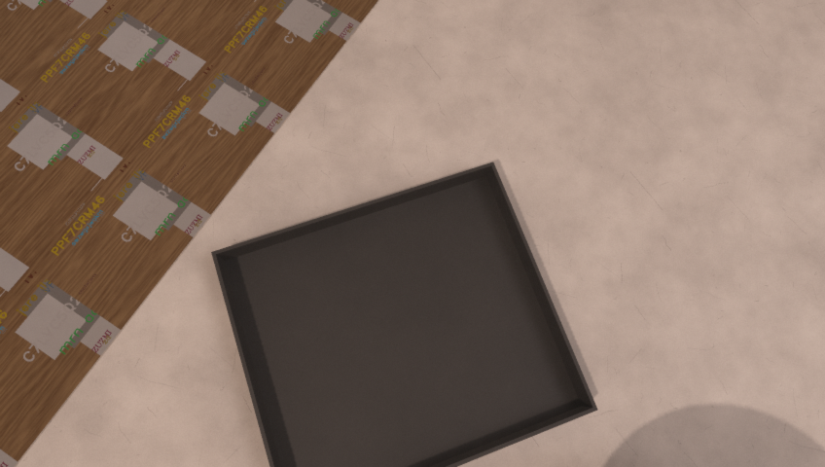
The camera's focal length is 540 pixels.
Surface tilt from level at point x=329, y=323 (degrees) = 0
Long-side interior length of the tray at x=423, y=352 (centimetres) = 22.2
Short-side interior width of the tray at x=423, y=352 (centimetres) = 19.6
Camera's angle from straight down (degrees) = 16
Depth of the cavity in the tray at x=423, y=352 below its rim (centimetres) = 2.3
